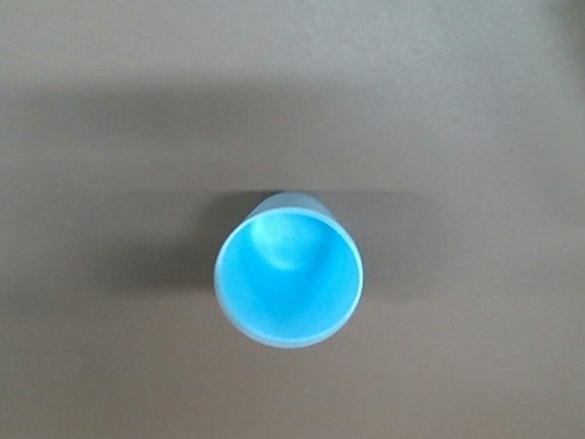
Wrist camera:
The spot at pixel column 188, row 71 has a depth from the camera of 34 cm.
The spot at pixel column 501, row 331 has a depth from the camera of 38 cm.
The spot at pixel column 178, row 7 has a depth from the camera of 33 cm.
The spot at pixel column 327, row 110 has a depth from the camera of 35 cm.
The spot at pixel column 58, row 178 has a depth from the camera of 36 cm.
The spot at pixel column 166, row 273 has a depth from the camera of 38 cm.
